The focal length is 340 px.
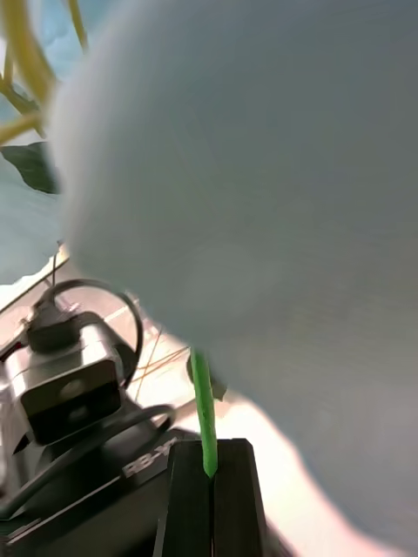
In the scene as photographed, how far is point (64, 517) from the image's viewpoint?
14.7 cm

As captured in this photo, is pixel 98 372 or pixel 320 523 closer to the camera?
pixel 98 372

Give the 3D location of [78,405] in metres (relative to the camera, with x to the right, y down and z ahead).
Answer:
(-0.056, 0.056, 0.152)

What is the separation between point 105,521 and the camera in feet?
0.481

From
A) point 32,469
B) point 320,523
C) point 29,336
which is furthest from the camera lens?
point 320,523

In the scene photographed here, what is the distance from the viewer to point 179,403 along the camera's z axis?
604 mm

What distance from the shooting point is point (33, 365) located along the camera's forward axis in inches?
5.47

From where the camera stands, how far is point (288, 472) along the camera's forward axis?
423mm

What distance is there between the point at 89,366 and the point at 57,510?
0.069 meters

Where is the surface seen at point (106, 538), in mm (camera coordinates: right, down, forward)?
(-43, 113, 147)

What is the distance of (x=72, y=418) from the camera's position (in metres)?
0.154

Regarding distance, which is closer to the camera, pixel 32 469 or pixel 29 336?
pixel 29 336

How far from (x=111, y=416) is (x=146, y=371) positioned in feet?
1.889

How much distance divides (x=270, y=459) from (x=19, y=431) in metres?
0.348

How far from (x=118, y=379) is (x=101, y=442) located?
0.039 m

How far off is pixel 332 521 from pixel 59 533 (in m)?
0.329

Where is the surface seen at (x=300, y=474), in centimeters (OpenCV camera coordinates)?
(11.7, 23.7, 41.2)

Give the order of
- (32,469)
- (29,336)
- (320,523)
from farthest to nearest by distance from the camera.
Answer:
(320,523)
(32,469)
(29,336)

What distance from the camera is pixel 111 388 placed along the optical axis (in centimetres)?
15.8

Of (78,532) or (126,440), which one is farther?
(126,440)

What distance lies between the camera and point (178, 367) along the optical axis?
2.242ft

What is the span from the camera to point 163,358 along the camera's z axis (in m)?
0.736
